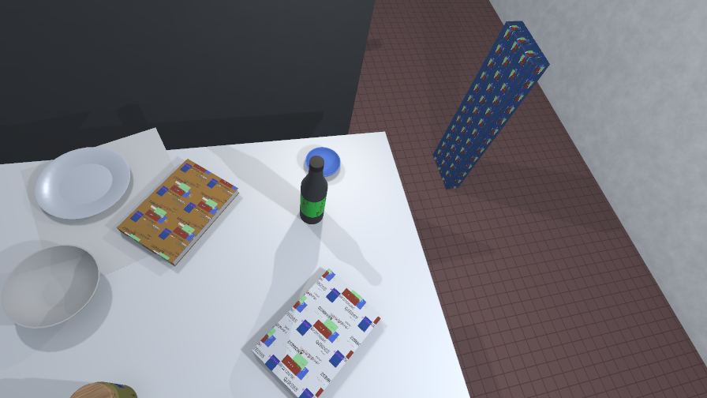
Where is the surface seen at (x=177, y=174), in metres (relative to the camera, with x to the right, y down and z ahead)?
(-0.432, -0.061, 0.929)

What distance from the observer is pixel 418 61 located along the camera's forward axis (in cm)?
262.6

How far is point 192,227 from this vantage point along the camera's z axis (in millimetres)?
868

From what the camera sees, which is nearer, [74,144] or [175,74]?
[175,74]

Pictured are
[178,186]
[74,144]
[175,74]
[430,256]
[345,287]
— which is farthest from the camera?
[430,256]

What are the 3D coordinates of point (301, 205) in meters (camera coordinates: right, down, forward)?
(-0.124, 0.016, 0.891)

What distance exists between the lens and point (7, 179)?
0.886 metres

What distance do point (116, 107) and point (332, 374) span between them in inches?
42.89

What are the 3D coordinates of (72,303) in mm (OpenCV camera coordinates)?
(-576, 214, 773)

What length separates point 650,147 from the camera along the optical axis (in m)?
1.974

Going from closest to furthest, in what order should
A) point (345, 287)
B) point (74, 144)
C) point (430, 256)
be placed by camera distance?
point (345, 287) < point (74, 144) < point (430, 256)

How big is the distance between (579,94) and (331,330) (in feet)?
7.656

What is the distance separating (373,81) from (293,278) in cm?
187.7

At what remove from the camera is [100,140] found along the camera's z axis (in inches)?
52.96

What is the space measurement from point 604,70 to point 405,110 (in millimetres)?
1154

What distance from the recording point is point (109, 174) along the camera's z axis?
0.924m

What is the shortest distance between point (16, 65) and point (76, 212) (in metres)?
0.522

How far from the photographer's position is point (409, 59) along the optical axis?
262.0 cm

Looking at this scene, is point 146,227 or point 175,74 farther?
point 175,74

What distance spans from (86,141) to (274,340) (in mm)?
1083

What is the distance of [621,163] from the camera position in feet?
7.038

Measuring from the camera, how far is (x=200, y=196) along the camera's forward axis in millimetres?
909
